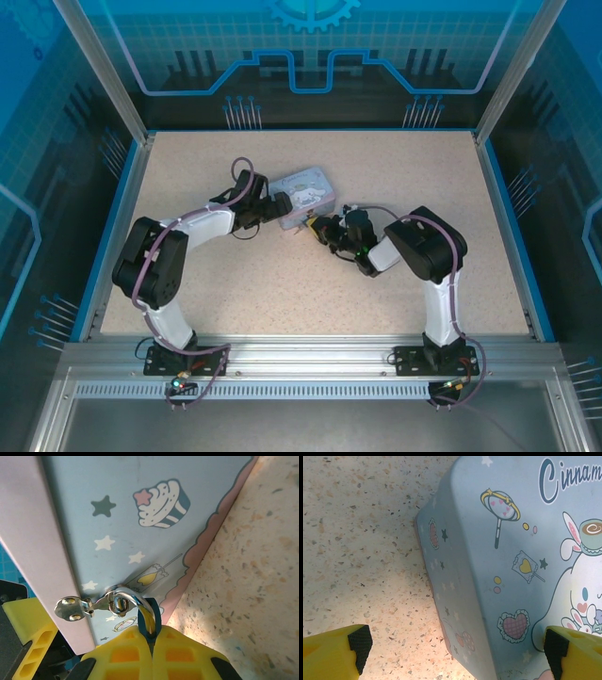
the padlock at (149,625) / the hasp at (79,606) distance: 33 millimeters.
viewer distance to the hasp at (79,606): 83 millimeters.
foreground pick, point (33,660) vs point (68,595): Point (68,595).
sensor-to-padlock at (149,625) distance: 84 millimeters.
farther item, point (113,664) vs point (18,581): Point (18,581).
